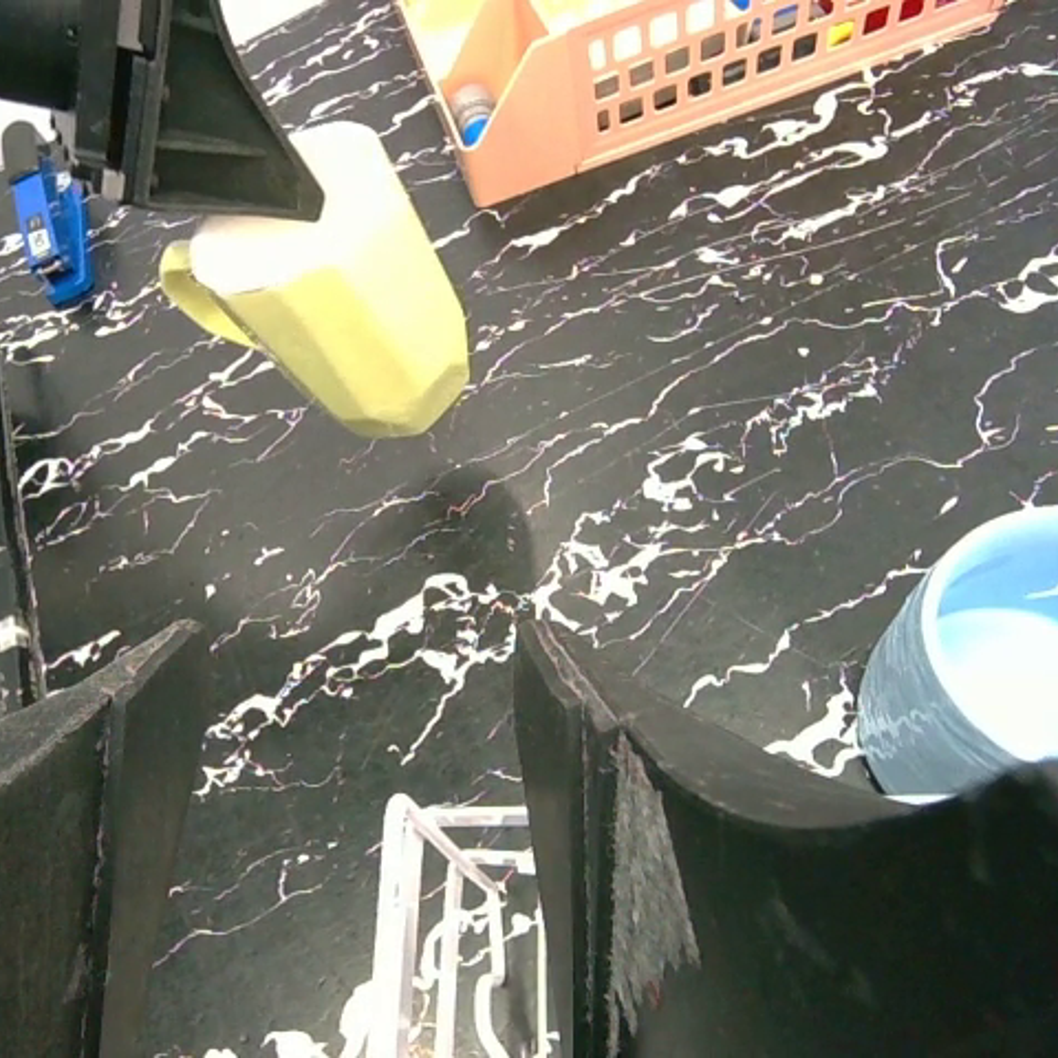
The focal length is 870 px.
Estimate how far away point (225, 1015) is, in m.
0.33
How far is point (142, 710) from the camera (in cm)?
10.5
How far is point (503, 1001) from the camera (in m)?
0.31
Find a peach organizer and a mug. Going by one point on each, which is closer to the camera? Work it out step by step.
Peach organizer: pixel (587, 82), depth ≈ 48.3 cm
Mug: pixel (342, 296), depth ≈ 31.7 cm
Depths: 31.7 < 48.3
Closer: mug
